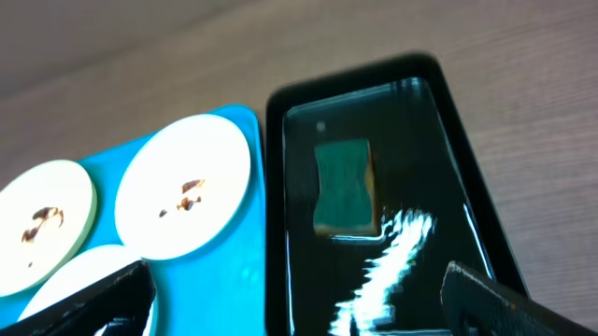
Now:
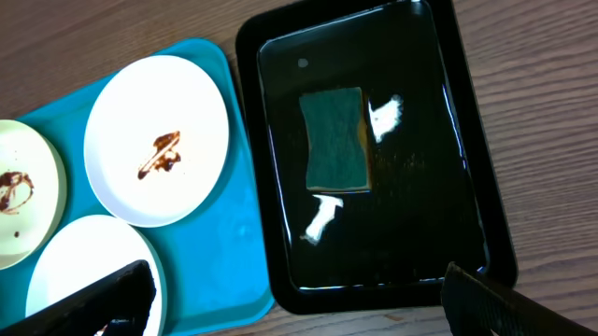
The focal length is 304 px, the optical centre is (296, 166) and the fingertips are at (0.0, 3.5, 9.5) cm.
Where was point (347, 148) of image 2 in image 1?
[354, 190]
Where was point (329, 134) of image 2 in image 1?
[339, 177]
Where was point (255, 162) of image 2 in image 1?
[268, 200]
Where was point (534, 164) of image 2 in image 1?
[541, 216]
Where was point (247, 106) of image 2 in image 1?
[268, 155]
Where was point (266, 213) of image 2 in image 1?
[271, 247]
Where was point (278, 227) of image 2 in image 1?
[283, 266]
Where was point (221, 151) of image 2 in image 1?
[238, 194]
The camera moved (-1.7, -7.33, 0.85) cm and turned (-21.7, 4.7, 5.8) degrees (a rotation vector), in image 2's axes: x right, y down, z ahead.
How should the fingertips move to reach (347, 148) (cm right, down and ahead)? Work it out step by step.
Same point in image 1: (354, 190)
Lens distortion: small
Without the rotation = (354, 190) rotated by (21.7, -4.7, -5.8) degrees = (326, 67)
Shift in y = 67 - 148 = -81 px
Pixels from centre = 67 - 166 = -99 px
Depth = (focal length * move down - pixels from centre * move ahead) / shift = (304 * (-7.33) - (-99) * 0.85) / (-81) = (-2228.32 - (-84.15)) / (-81) = -2144.17 / (-81) = 26.5 cm
Right of the camera = (x - centre x) * depth / focal length = (347 - 296) * 26.5 / 304 = 4.4 cm
Down from the camera = (y - centre y) * depth / focal length = (148 - 166) * 26.5 / 304 = -1.6 cm
From the fingertips = (right, down, depth) - fingertips = (4.4, -1.6, 26.5) - (0.0, 3.5, 9.5) = (4.4, -5.1, 17.0) cm
Between the fingers? no
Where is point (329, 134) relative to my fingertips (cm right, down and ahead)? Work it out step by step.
Same point in image 1: (339, 177)
Lens distortion: small
Without the rotation = (339, 177) rotated by (21.7, -4.7, -5.8) degrees = (310, 55)
Shift in y = 55 - 134 = -79 px
Pixels from centre = 55 - 166 = -111 px
Depth = (focal length * move down - pixels from centre * move ahead) / shift = (304 * (-7.33) - (-111) * 0.85) / (-79) = (-2228.32 - (-94.35)) / (-79) = -2133.97 / (-79) = 27.0 cm
Right of the camera = (x - centre x) * depth / focal length = (329 - 296) * 27.0 / 304 = 2.9 cm
Down from the camera = (y - centre y) * depth / focal length = (134 - 166) * 27.0 / 304 = -2.8 cm
From the fingertips = (right, down, depth) - fingertips = (2.9, -2.8, 27.0) - (0.0, 3.5, 9.5) = (2.9, -6.3, 17.5) cm
Between the fingers? no
